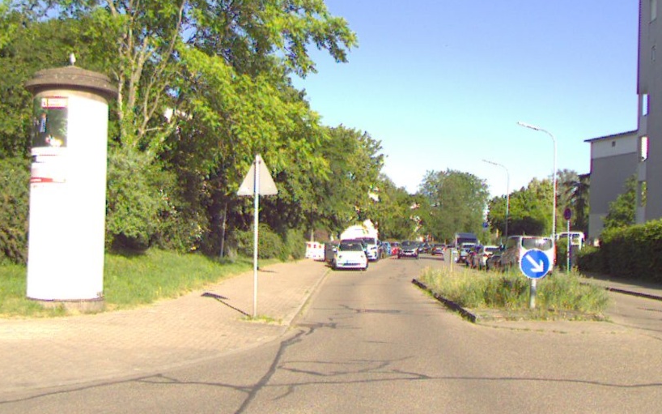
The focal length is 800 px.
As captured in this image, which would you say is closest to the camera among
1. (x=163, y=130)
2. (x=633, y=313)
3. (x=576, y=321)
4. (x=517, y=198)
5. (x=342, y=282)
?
(x=576, y=321)

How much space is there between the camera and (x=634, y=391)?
8154mm

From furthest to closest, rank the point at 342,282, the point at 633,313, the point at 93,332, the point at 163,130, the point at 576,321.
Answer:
1. the point at 163,130
2. the point at 342,282
3. the point at 633,313
4. the point at 576,321
5. the point at 93,332

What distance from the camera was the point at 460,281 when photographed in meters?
17.9

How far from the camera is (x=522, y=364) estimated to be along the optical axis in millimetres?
9564

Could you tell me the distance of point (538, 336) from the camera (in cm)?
1217

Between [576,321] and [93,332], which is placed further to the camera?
[576,321]

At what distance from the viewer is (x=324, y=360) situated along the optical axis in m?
9.52

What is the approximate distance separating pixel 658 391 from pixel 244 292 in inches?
430

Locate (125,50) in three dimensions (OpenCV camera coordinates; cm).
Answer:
(-724, -526, 2756)

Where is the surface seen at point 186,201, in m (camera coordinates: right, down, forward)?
(-5.83, -0.21, 31.48)

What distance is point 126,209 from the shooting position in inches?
930

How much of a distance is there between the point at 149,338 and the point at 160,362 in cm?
187

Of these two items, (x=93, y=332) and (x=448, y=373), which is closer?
(x=448, y=373)

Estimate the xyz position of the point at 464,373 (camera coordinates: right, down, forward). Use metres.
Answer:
(1.44, 1.77, 8.90)

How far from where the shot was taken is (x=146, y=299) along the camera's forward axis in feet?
47.5

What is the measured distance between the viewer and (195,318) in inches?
511

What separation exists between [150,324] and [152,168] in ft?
53.2

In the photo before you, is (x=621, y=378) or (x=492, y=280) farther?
(x=492, y=280)

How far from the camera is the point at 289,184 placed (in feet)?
137

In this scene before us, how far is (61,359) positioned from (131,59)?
20.8 metres

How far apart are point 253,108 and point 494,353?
16627 millimetres

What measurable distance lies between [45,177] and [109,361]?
5.48 m
